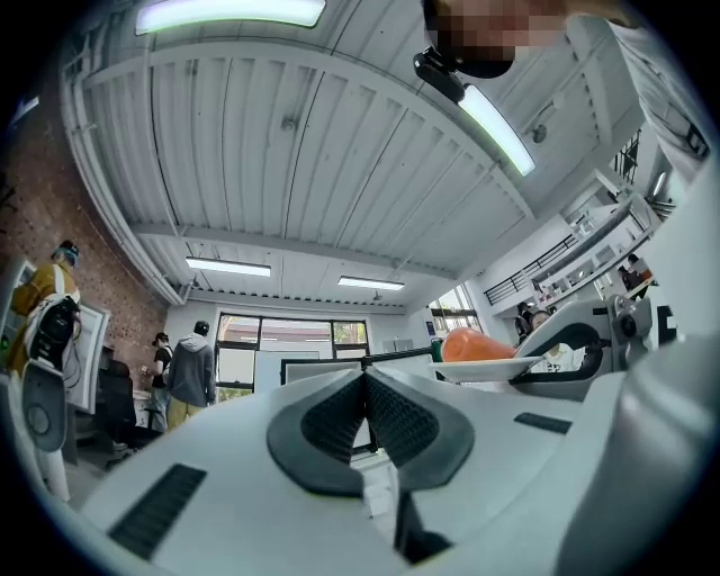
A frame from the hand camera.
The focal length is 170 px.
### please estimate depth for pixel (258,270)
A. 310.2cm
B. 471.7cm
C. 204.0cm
C

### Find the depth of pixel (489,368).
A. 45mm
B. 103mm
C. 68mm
B

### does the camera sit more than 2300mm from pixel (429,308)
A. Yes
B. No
A

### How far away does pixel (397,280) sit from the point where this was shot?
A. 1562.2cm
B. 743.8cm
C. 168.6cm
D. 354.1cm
D

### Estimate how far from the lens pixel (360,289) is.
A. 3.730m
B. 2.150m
A

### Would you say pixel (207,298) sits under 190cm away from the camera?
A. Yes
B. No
B

